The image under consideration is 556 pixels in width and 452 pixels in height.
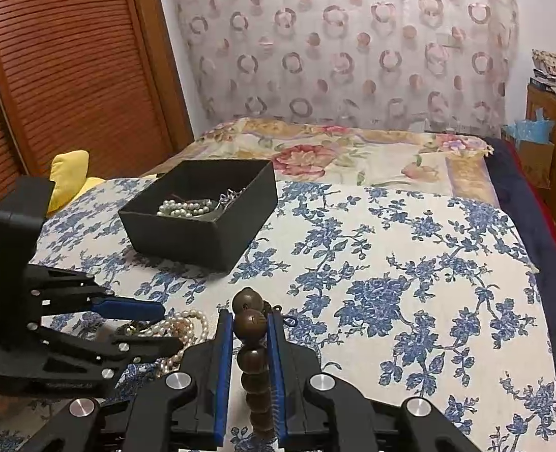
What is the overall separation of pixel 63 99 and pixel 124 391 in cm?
106.1

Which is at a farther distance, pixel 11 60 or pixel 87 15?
pixel 87 15

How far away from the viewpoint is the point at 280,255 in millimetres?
300

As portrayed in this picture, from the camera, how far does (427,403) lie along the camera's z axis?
0.066m

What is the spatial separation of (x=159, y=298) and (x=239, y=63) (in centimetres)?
213.9

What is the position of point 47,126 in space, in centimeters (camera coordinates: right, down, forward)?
(-74.8, -34.3, 79.0)

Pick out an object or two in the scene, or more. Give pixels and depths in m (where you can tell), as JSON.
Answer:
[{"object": "yellow plush toy", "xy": [67, 180], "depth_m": 0.652}, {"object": "brown wooden bead bracelet", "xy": [254, 358]}, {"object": "flowered cloth", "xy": [404, 282], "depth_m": 0.249}]

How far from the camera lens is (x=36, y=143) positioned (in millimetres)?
759

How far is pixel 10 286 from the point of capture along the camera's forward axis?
0.355 ft

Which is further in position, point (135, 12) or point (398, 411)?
point (135, 12)

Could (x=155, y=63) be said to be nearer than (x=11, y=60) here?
No

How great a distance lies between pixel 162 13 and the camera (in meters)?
1.798

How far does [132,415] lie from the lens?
0.059 meters

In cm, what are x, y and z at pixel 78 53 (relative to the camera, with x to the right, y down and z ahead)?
(-70.8, -65.2, 84.5)

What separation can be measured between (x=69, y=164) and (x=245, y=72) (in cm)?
170.8

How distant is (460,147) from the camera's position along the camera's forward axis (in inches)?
43.78

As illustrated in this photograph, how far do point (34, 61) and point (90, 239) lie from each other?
0.828 m

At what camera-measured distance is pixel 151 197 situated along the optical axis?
0.346 metres
